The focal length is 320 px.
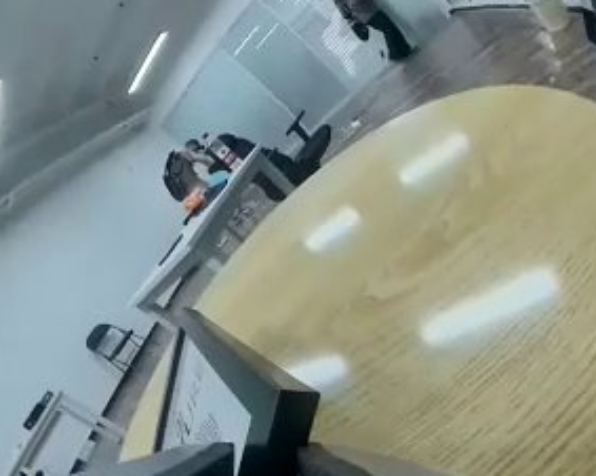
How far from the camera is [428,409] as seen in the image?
12.1cm

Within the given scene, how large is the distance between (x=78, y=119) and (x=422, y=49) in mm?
5268

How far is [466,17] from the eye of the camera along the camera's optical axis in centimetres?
367.3

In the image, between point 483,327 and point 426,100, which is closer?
point 483,327

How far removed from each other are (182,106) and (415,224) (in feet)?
21.989

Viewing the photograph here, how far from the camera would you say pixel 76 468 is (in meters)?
2.595

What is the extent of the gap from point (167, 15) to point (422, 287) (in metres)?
6.597

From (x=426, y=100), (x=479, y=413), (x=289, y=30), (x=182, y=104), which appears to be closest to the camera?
(x=479, y=413)

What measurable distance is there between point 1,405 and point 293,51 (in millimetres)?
6560

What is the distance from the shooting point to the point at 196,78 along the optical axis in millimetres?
5608

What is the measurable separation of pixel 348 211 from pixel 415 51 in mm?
5110

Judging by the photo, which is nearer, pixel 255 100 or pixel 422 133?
pixel 422 133

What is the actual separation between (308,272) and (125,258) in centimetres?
507.5

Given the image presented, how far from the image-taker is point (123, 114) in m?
5.353

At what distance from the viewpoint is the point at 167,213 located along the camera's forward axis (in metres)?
5.615

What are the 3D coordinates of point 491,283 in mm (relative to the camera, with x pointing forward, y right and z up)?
(145, 96, -20)

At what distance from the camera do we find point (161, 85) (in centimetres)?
571.3

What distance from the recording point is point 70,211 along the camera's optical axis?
4.262m

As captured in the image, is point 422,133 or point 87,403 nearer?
point 422,133

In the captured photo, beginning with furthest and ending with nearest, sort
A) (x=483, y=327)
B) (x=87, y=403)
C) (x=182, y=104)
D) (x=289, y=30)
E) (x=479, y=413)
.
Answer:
(x=182, y=104) > (x=289, y=30) > (x=87, y=403) > (x=483, y=327) > (x=479, y=413)

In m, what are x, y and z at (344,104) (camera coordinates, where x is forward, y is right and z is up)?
(5.404, 0.805, 2.301)

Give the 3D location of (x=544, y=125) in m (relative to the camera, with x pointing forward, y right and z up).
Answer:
(0.190, 0.167, 0.081)

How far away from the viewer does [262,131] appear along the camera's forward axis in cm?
601.8
